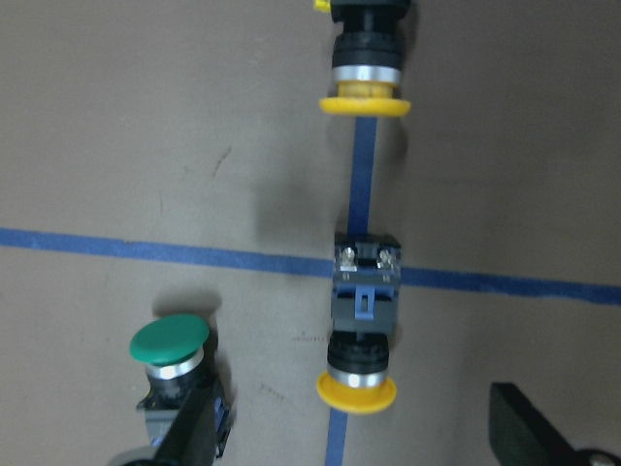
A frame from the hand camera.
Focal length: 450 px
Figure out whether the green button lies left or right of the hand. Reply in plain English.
My answer: left.
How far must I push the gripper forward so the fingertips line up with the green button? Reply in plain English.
The green button is 0.059 m ahead.
